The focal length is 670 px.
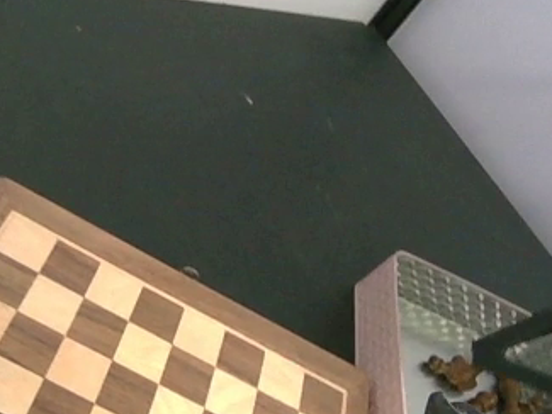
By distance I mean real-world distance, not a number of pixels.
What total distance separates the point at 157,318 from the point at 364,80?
1.610ft

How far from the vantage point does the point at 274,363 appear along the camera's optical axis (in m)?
0.436

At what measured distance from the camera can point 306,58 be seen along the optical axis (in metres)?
0.772

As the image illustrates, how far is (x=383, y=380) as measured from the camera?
470 mm

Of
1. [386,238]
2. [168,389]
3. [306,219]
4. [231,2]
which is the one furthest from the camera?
[231,2]

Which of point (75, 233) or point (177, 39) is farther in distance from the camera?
point (177, 39)

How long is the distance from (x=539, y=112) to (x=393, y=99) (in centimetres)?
17.1

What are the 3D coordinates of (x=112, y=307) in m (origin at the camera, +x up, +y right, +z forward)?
(-0.061, -0.099, 0.394)

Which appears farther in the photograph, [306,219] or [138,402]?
[306,219]

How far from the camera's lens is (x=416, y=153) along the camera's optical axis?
766 millimetres

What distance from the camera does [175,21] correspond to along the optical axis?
0.677m

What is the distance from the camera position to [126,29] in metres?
0.621

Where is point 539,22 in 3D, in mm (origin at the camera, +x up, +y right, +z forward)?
(215, 304, 820)

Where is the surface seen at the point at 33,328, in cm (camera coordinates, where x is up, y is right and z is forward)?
(-6.8, -13.5, 35.7)

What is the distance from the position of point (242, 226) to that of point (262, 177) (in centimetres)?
6.9

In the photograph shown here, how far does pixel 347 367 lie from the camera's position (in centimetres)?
47.1

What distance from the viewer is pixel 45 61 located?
53.2cm

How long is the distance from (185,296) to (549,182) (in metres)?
0.551

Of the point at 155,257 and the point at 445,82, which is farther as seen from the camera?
the point at 445,82

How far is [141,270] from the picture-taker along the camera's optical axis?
424 millimetres

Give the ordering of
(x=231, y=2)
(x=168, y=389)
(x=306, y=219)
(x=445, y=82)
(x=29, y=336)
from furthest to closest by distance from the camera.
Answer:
(x=445, y=82) > (x=231, y=2) > (x=306, y=219) > (x=168, y=389) > (x=29, y=336)

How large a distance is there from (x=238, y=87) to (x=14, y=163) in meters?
0.270

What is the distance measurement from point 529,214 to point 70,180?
1.922ft
